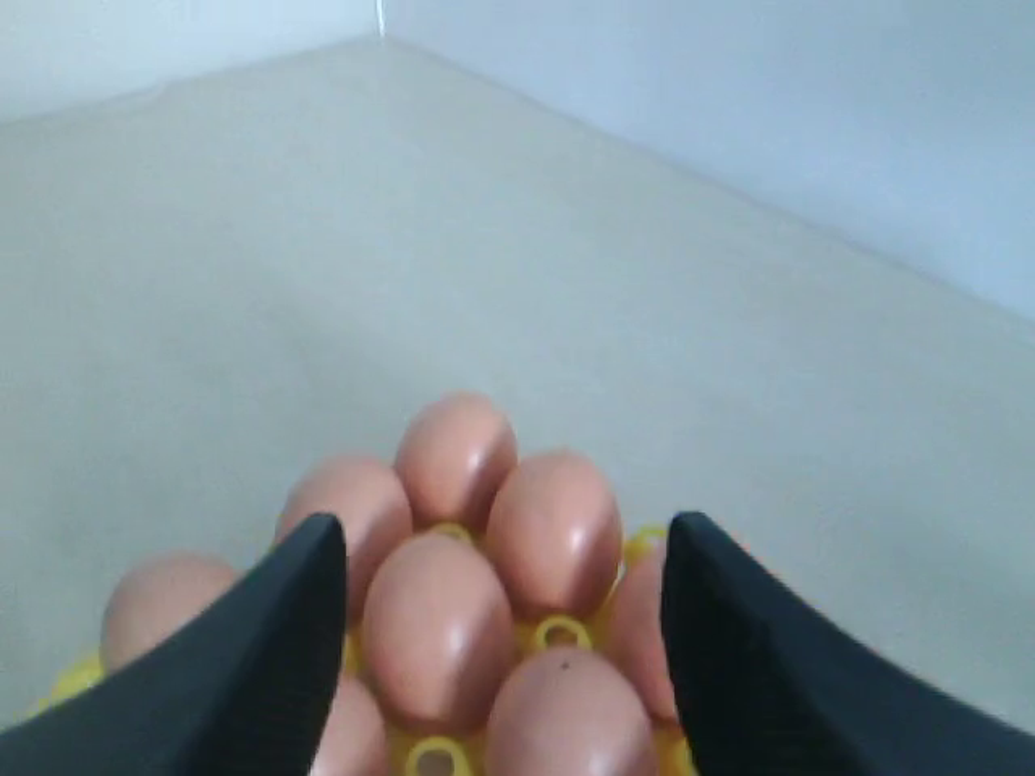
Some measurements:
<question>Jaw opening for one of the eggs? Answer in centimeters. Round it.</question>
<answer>approximately 4 centimetres</answer>
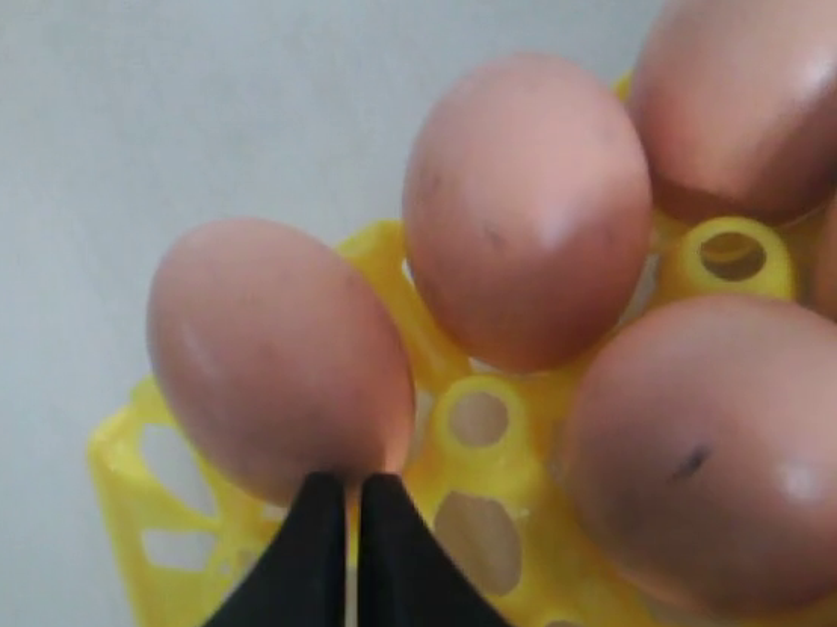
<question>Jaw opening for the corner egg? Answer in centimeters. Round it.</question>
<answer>approximately 4 centimetres</answer>
